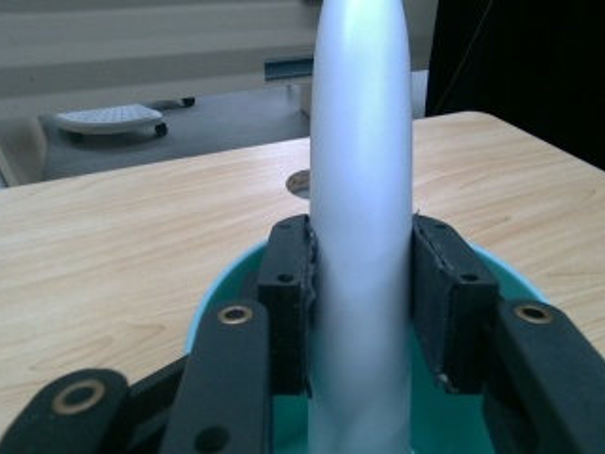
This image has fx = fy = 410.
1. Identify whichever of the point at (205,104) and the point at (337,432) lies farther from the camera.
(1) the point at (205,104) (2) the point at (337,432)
1
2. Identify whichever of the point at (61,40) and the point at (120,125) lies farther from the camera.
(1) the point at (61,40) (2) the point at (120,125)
2
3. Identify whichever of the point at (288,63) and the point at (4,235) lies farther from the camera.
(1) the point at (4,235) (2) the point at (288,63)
2
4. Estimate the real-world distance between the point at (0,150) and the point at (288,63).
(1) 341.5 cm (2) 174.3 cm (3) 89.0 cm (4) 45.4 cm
3
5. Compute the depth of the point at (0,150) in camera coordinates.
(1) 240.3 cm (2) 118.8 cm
2
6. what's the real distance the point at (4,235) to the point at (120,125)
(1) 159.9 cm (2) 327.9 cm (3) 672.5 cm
1
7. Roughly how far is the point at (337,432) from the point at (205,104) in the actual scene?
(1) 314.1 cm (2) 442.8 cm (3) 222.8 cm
3
